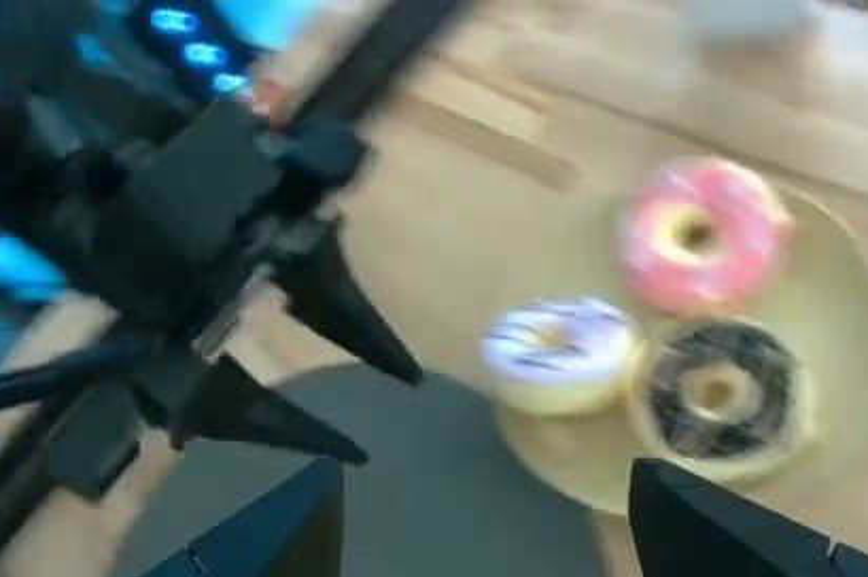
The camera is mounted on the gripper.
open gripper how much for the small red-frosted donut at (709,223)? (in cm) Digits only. 7.9
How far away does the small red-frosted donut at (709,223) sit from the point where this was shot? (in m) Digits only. 0.356
